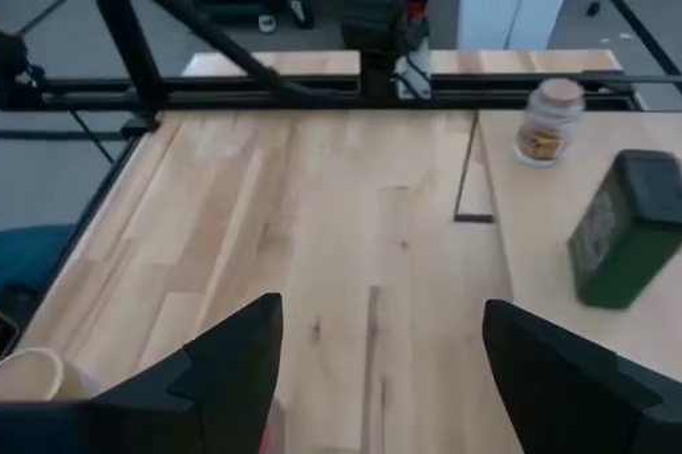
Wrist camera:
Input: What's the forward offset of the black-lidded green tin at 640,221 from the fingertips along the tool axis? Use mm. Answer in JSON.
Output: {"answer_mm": 107}
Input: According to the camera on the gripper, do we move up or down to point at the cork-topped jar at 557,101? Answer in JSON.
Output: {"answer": "up"}
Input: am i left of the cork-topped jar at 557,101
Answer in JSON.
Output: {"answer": true}
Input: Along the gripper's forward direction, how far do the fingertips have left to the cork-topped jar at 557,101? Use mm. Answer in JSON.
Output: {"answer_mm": 240}
